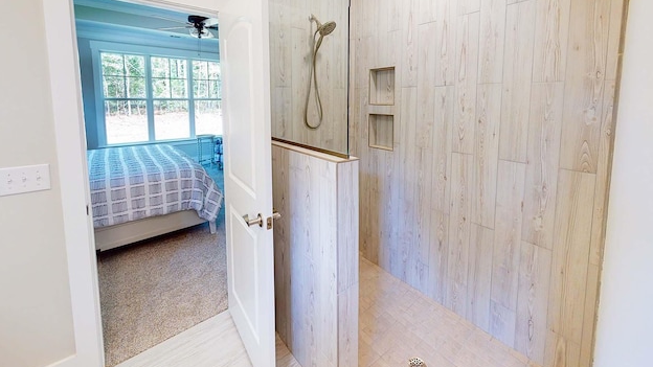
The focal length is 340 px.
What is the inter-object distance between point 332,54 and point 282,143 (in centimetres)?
83

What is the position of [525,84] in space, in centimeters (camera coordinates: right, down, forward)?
(106, -53, 180)

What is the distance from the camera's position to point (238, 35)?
1669 millimetres

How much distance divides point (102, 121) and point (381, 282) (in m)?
5.76

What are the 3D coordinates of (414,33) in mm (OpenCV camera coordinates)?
(616, -1041, 2364)

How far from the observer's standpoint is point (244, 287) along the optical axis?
1.96 meters

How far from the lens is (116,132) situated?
6232 mm

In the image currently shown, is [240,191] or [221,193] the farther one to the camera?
[221,193]

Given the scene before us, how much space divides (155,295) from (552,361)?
8.61 ft

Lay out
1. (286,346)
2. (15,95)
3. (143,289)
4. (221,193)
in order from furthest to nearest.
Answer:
(221,193) → (143,289) → (286,346) → (15,95)

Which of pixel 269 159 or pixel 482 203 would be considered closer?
pixel 269 159

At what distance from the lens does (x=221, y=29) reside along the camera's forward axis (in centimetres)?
198

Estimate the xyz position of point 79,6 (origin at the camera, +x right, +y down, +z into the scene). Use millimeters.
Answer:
(-3403, -2433, 4705)

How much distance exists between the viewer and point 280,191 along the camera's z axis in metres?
1.97

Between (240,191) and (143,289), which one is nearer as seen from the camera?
(240,191)

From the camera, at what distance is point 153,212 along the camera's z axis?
3.31 metres

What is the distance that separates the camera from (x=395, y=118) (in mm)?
2630

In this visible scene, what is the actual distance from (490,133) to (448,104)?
0.35m

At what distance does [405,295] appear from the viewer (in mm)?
2569

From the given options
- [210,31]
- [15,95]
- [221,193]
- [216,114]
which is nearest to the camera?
[15,95]

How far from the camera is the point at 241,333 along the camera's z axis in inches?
82.2

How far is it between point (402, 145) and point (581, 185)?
1.21m

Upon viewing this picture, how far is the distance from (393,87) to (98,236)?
290 cm
